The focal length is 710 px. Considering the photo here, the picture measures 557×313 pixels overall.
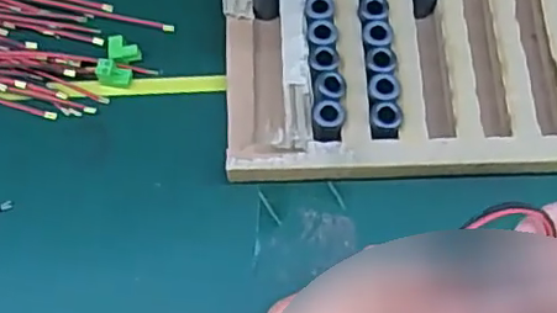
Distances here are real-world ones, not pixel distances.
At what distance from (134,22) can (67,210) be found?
0.423 feet

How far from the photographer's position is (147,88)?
1.395 feet

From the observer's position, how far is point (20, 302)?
0.378 metres

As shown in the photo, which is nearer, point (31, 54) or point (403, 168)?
point (403, 168)

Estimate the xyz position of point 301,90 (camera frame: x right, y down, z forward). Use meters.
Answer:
(0.013, -0.037, 0.395)

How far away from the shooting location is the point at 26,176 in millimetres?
405

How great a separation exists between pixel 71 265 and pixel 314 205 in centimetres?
13.9

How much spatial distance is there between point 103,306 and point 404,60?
0.216 meters

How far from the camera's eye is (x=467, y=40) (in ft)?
1.368

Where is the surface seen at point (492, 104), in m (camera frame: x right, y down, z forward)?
(0.125, -0.031, 0.415)

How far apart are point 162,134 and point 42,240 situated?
8.9cm

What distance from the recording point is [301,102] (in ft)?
1.290

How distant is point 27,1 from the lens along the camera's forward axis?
0.443 m

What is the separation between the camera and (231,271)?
0.387 m

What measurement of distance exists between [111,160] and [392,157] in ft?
0.522

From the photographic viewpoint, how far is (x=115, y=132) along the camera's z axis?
414 mm

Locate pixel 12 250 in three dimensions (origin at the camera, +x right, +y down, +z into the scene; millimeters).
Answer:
(-146, 52, 387)

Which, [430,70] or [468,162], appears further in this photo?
[430,70]

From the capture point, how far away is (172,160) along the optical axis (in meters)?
0.406

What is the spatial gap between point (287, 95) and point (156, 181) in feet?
0.292
